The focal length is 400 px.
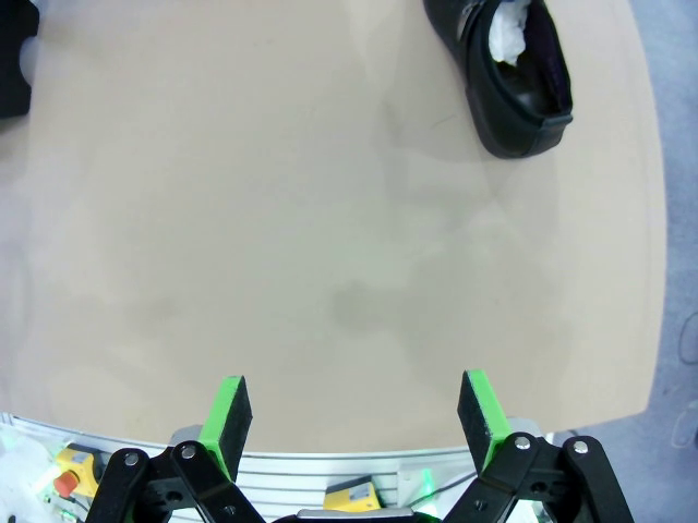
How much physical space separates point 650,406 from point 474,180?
5.246ft

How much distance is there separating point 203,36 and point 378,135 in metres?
0.210

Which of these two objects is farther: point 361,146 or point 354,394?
point 354,394

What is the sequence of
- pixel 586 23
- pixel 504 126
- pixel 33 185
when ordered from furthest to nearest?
pixel 33 185
pixel 586 23
pixel 504 126

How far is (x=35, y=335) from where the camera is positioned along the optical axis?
0.378 meters

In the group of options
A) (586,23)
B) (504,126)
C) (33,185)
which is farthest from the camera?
(33,185)

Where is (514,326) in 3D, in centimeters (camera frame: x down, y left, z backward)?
(5.6, -15.9, -35.5)

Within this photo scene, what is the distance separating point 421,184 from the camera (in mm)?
344

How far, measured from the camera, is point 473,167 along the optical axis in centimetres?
34.0

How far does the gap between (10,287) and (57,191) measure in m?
0.153

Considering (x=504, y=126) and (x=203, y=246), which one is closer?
(x=504, y=126)

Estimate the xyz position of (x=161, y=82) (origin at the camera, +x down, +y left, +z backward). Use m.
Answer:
(-0.190, 0.191, -0.341)

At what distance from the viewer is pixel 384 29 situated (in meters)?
0.329

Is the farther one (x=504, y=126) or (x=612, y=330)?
(x=612, y=330)

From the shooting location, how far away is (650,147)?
12.91 inches

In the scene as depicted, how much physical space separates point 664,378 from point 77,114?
1946 millimetres

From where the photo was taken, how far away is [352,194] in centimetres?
34.7

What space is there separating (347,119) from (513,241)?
189 millimetres

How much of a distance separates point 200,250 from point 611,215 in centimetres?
41.1

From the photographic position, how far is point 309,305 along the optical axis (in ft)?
1.180

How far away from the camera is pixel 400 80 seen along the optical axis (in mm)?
334

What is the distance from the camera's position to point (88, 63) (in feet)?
1.116

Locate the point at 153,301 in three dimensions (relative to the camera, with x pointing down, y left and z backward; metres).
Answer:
(0.033, 0.197, -0.365)
